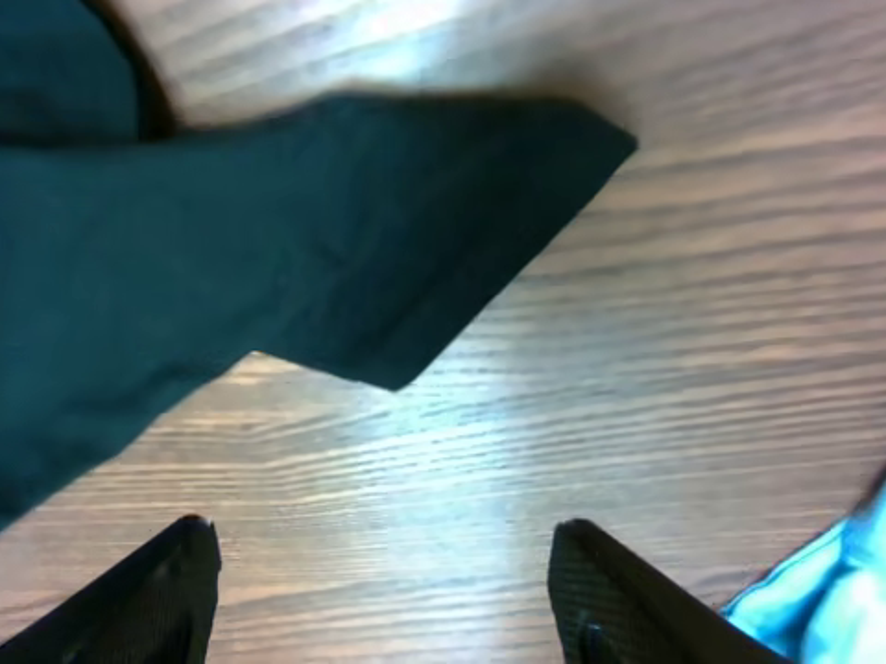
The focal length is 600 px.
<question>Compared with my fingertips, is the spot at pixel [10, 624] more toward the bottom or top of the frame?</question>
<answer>The spot at pixel [10, 624] is nearer the bottom of the frame than the fingertips.</answer>
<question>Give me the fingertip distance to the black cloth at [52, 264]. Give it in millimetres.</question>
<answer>My estimate: 179 millimetres.</answer>
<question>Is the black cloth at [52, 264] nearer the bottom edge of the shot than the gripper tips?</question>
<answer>No.</answer>
